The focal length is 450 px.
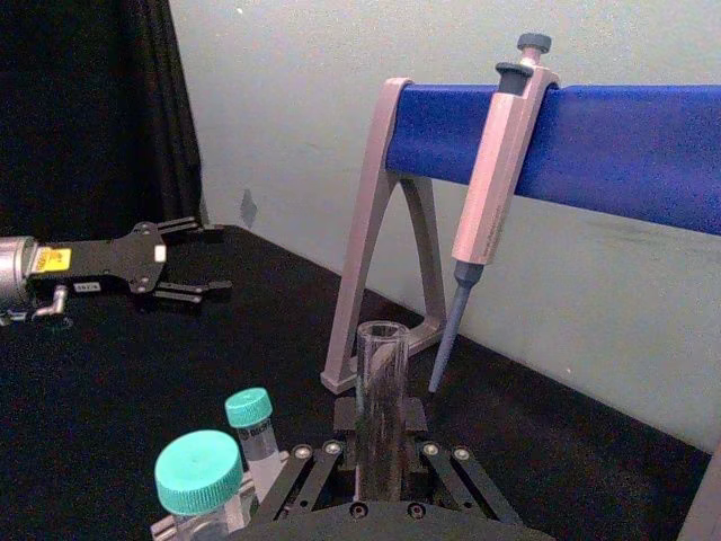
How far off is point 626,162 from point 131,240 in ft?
1.21

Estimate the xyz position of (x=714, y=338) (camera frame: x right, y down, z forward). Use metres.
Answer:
(0.267, 0.051, 0.328)

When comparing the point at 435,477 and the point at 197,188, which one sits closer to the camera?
the point at 435,477

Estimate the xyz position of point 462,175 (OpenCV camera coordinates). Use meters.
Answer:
(0.073, -0.067, 0.310)

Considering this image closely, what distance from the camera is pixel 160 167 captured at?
0.92 metres

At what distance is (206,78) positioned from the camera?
824mm

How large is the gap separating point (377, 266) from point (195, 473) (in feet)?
1.44

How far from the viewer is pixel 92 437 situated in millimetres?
373

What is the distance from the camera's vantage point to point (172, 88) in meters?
0.89

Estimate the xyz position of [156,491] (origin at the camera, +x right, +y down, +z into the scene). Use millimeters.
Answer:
(-148, 162, 323)

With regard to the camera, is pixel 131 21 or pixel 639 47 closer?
pixel 639 47

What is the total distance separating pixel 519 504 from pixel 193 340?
374mm

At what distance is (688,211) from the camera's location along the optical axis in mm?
214

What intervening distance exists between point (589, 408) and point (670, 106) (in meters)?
0.27

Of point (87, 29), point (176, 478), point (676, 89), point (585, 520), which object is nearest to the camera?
point (176, 478)

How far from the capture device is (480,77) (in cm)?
41.3

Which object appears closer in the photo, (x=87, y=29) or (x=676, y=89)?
(x=676, y=89)

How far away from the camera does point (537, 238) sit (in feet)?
1.36

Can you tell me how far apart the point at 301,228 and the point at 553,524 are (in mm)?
538

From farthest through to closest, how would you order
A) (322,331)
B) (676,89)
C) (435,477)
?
(322,331)
(676,89)
(435,477)

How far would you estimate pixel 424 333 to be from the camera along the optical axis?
1.609 feet

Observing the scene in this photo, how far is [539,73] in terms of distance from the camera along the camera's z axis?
25.0 centimetres

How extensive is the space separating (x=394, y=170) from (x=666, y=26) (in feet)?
0.68
